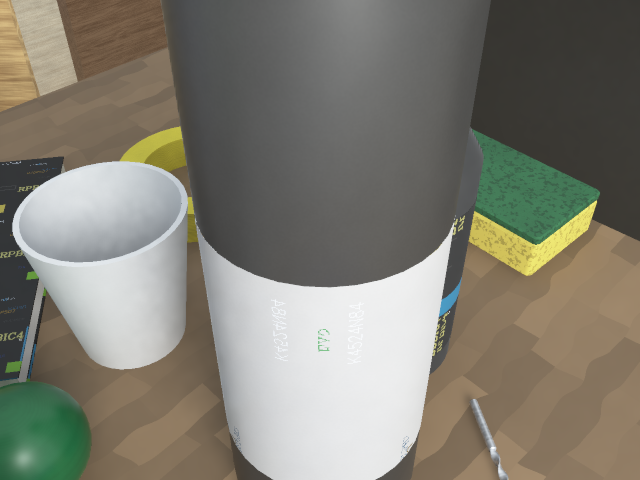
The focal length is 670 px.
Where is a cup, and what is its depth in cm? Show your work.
Location: (106, 224)
Endpoints: (72, 170), (179, 340)
Size in the image = sqrt((179 - 72)^2 + (340 - 170)^2) = 201 px
Real size ≈ 10.9 cm
Depth = focal length * real size / size in the image = 670 * 10.9 / 201 = 36.3 cm
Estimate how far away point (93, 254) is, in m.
0.380
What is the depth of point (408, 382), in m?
0.241
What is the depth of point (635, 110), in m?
0.658
